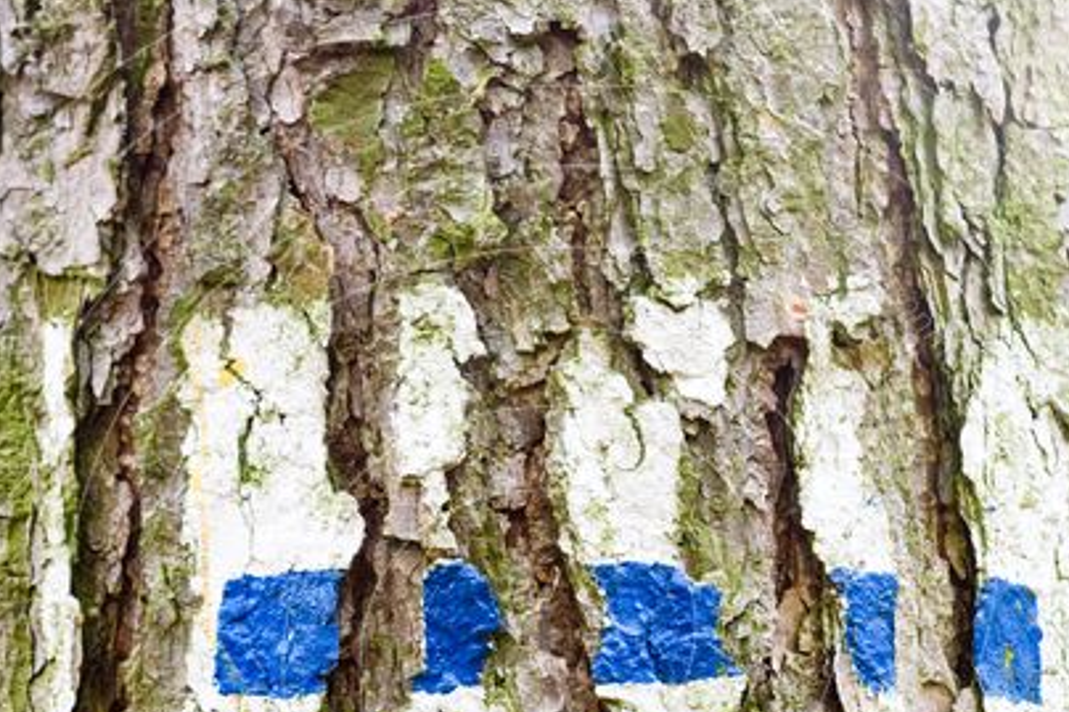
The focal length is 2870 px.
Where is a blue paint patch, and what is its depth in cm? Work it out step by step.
Location: (657, 625)
Edges: (594, 570), (739, 676)
Span in pixels = √((739 - 594)² + (676 - 570)²) = 180 px
Physical span ≈ 3.2 cm
Depth = focal length · physical span / span in pixels = 2870 · 3.2 / 180 = 51.0 cm
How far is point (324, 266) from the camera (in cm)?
52.0
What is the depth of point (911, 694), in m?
0.524
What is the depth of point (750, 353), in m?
0.521
